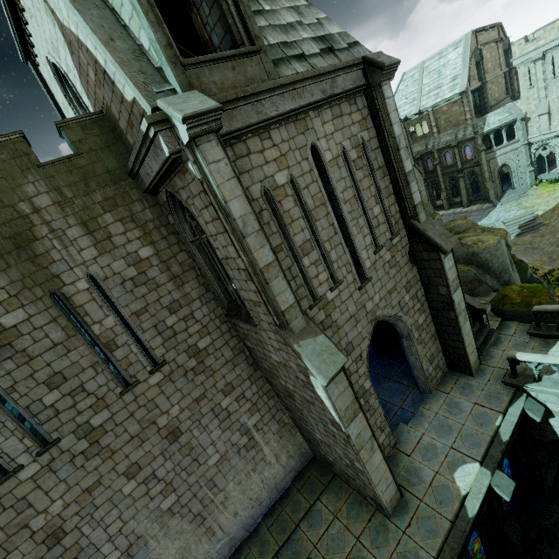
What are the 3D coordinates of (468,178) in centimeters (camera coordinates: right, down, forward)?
(2620, -1398, 3872)

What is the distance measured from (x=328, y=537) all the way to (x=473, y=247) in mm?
16316

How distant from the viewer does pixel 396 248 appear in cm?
1031

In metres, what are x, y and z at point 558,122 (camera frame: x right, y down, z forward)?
(32.20, -18.09, 32.25)

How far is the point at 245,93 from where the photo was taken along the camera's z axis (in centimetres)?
641

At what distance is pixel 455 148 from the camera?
37875 millimetres

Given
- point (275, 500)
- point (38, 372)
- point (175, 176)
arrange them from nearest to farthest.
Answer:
point (175, 176)
point (38, 372)
point (275, 500)

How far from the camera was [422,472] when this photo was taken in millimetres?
9648

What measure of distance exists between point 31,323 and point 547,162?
185ft

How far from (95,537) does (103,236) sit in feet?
28.4

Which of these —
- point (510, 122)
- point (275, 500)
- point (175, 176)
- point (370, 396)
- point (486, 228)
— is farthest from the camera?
point (510, 122)

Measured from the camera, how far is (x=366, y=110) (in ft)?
30.0

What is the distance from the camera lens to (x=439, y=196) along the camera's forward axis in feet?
153

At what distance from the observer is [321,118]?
26.6ft

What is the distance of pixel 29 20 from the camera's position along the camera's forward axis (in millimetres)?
8562

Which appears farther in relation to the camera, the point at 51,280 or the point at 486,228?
the point at 486,228

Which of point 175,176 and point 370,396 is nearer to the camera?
point 175,176

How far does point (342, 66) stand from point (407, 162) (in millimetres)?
3674

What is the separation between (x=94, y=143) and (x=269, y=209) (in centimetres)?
544

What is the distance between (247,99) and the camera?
257 inches

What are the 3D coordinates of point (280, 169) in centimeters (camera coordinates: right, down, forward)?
(3, -290, 740)

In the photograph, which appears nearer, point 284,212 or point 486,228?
point 284,212

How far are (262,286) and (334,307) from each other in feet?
9.65
